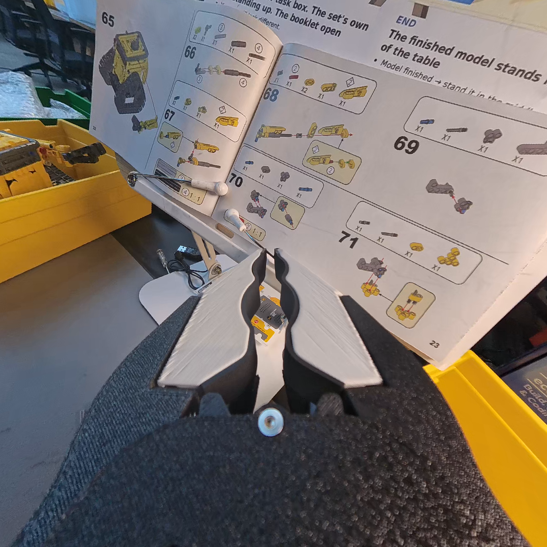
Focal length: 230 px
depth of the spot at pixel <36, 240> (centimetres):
28
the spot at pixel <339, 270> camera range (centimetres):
15
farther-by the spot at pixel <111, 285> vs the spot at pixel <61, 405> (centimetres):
10
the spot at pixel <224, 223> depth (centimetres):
18
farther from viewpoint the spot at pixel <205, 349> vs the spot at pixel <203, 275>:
spot at pixel <203, 275>
